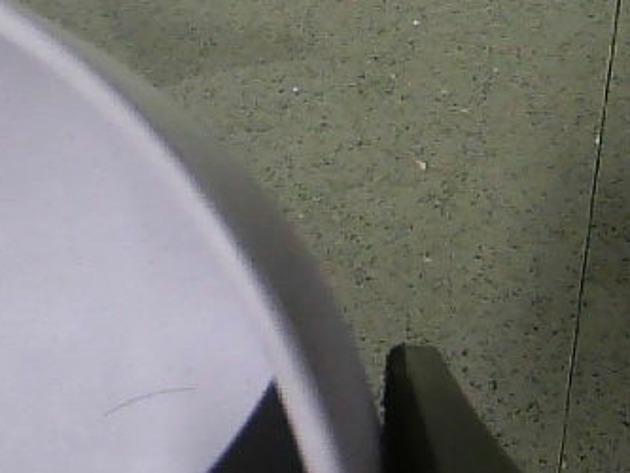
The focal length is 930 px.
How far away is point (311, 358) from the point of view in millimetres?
87

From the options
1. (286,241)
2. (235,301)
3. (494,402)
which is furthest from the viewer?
(494,402)

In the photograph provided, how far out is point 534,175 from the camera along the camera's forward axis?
0.462m

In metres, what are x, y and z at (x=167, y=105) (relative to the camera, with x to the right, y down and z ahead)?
(-0.016, -0.014, 0.100)

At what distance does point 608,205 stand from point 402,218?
3.95 inches

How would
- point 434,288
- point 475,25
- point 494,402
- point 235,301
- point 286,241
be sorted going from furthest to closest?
point 475,25, point 434,288, point 494,402, point 235,301, point 286,241

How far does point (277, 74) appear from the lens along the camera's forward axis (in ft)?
1.817

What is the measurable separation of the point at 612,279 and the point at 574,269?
0.057 ft

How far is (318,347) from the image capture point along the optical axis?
0.090 meters

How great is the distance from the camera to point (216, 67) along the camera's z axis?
573 mm

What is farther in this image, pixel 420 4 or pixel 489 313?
pixel 420 4

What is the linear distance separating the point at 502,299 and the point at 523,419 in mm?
58

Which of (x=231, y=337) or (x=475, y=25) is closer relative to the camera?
(x=231, y=337)

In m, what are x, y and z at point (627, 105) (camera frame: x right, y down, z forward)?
(0.159, -0.067, 0.469)

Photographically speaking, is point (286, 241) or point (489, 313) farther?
point (489, 313)

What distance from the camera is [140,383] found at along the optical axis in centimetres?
14.8

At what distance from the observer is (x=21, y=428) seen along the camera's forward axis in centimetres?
15.8

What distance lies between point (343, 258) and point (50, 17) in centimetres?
31.0

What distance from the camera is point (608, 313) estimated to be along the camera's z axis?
411 mm

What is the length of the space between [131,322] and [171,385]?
0.037 ft

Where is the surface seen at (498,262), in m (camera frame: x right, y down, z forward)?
(0.087, 0.012, 0.441)

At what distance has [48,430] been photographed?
0.157 m
